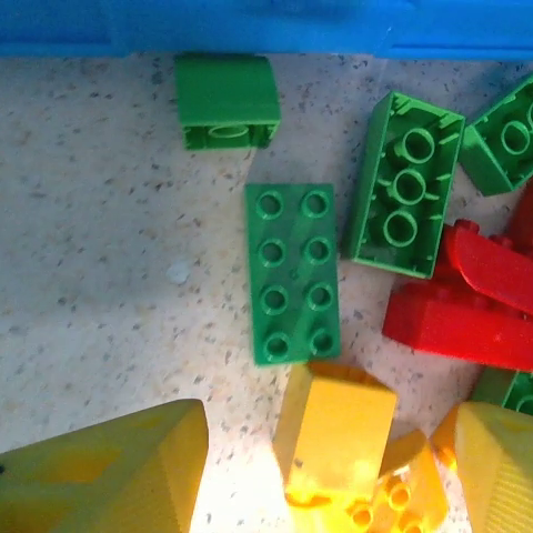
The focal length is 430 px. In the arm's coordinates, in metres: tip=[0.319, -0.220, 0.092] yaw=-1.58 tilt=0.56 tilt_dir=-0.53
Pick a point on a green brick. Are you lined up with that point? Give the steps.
Green brick: pixel (291, 217)
Where the gripper would land: (281, 368)
Gap right in the picture ≈ 0.004 m
Gap up in the picture ≈ 0.052 m
Picture right, in the arm's axes = (cos(yaw), sin(yaw)) = (cos(-1.58), sin(-1.58)) = (-0.009, -1.000)
Picture up, in the arm's axes = (-sin(yaw), cos(yaw)) = (1.000, -0.009)
Move = gap right × picture right + gap up × picture up = 0.004 × (-0.009, -1.000) + 0.052 × (1.000, -0.009) = (0.052, -0.004) m
New position = tip + move = (0.319, -0.220) + (0.052, -0.004) = (0.371, -0.224) m
Distance to move = √(0.052² + (-0.004)²) = 0.052 m
Lined up (within 0.02 m)? 0.052 ≥ 0.02, so no
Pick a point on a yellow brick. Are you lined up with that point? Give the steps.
Yellow brick: pixel (338, 410)
Where the gripper would land: (281, 368)
Gap right in the picture ≈ 0.017 m
Gap up in the picture ≈ -0.014 m
Picture right, in the arm's axes = (cos(yaw), sin(yaw)) = (cos(-1.58), sin(-1.58)) = (-0.009, -1.000)
Picture up, in the arm's axes = (-sin(yaw), cos(yaw)) = (1.000, -0.009)
Move = gap right × picture right + gap up × picture up = 0.017 × (-0.009, -1.000) + (-0.014) × (1.000, -0.009) = (-0.014, -0.017) m
New position = tip + move = (0.319, -0.220) + (-0.014, -0.017) = (0.305, -0.237) m
Distance to move = √((-0.014)² + (-0.017)²) = 0.022 m
Lined up (within 0.02 m)? 0.022 ≥ 0.02, so no
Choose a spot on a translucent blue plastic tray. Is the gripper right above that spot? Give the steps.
Translucent blue plastic tray: pixel (386, 28)
Where the gripper would land: (281, 368)
Gap right in the picture ≈ 0.029 m
Gap up in the picture ≈ 0.109 m
Picture right, in the arm's axes = (cos(yaw), sin(yaw)) = (cos(-1.58), sin(-1.58)) = (-0.009, -1.000)
Picture up, in the arm's axes = (-sin(yaw), cos(yaw)) = (1.000, -0.009)
Move = gap right × picture right + gap up × picture up = 0.029 × (-0.009, -1.000) + 0.109 × (1.000, -0.009) = (0.109, -0.030) m
New position = tip + move = (0.319, -0.220) + (0.109, -0.030) = (0.428, -0.250) m
Distance to move = √(0.109² + (-0.030)²) = 0.113 m
Lined up (within 0.02 m)? 0.113 ≥ 0.02, so no
